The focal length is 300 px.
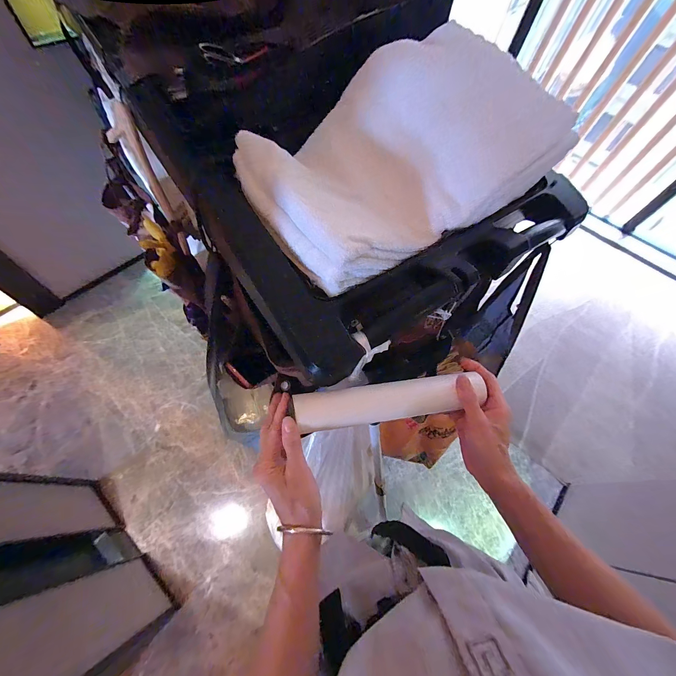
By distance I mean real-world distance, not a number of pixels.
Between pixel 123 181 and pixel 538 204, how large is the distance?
2.904 ft

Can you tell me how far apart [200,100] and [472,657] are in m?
0.63

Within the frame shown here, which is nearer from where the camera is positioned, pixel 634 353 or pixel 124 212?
pixel 124 212

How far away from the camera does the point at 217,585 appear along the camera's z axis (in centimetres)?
106.9

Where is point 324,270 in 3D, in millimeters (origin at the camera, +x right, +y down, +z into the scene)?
(-16, -78, 346)

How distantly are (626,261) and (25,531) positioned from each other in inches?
129.29

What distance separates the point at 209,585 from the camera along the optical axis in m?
1.06

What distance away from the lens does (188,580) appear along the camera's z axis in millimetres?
1072

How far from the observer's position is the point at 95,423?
4.250 feet

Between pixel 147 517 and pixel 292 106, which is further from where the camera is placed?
pixel 147 517

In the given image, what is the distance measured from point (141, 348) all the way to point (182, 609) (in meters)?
1.09

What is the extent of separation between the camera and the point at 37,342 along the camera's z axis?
4.660 feet

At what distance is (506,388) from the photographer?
1.54 meters

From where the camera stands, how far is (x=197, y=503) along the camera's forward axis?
1197 mm

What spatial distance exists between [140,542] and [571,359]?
2103 mm

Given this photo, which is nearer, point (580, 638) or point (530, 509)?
point (580, 638)

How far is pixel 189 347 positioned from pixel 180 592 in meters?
0.98

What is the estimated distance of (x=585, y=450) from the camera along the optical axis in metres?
1.35

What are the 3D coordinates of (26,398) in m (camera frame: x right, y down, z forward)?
(-1.390, 0.272, 1.332)

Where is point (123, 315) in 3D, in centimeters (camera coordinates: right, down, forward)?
(-110.2, -11.4, 153.0)

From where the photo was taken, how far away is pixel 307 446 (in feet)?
1.70

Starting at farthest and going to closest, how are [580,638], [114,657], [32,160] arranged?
[32,160] → [114,657] → [580,638]

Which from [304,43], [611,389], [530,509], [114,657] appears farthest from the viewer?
[611,389]
